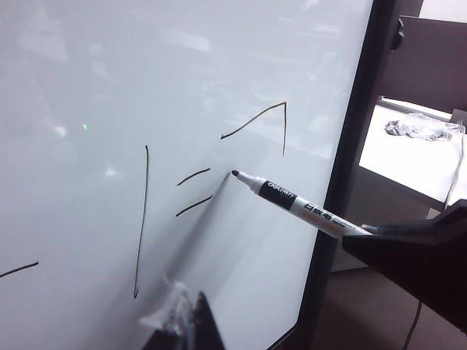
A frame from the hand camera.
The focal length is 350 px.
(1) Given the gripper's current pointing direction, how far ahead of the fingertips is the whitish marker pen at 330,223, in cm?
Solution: Approx. 14.2cm
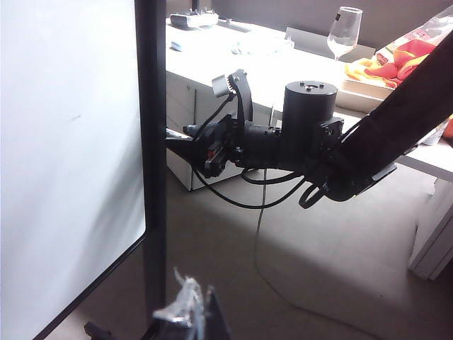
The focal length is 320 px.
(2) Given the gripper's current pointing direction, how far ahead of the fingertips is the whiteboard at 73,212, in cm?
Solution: Approx. 24.2cm
